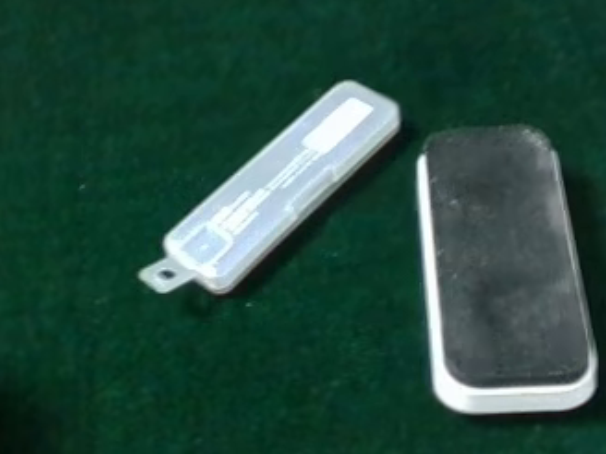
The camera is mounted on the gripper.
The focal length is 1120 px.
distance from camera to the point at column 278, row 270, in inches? 19.3 inches
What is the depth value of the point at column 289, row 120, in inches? 21.5 inches
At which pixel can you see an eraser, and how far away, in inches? column 509, row 261, 17.5 inches
